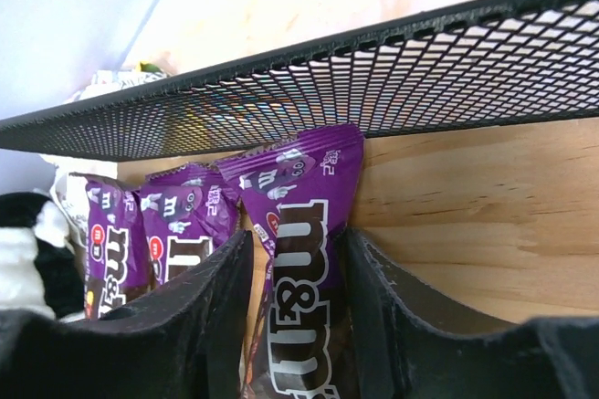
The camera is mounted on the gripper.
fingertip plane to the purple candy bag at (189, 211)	2 centimeters
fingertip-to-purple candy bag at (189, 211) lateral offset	left 5 centimeters
